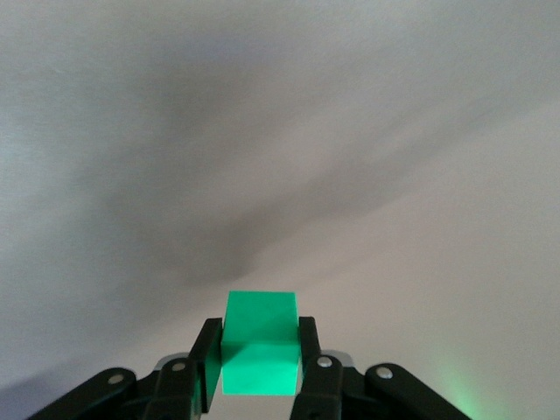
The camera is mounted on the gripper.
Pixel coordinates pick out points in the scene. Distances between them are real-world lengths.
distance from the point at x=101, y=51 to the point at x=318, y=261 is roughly 8 inches
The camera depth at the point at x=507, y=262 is 12 inches.
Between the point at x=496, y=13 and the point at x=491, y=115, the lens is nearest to the point at x=496, y=13.
